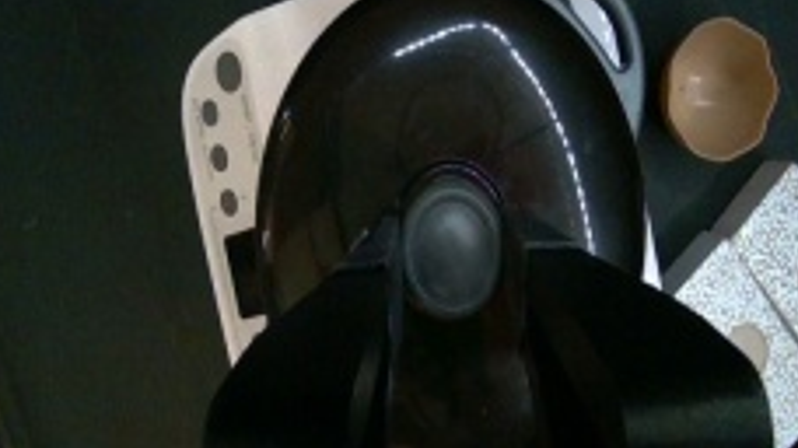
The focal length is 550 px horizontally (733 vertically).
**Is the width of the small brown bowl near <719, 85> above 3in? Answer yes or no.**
no

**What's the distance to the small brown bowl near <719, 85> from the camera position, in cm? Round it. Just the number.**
24

